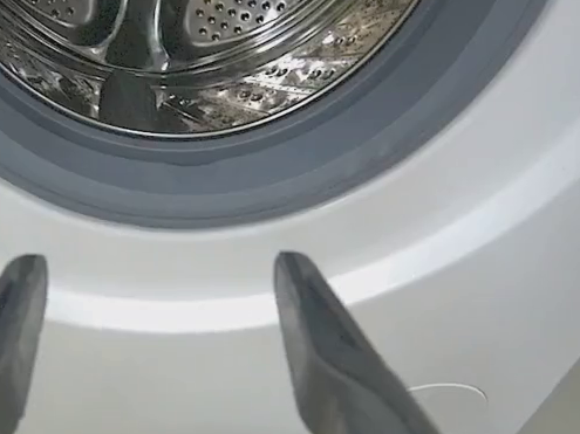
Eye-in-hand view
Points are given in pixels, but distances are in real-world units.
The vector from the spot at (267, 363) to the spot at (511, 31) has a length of 10.6 inches.
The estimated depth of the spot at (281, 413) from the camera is 19.6 inches.
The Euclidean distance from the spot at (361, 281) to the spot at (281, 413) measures 6.4 inches.
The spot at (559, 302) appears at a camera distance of 17.7 inches.
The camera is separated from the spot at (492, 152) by 14.6 inches.
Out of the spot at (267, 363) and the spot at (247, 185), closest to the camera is the spot at (247, 185).
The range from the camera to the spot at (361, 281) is 16.2 inches.
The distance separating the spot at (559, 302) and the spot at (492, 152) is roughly 5.7 inches.
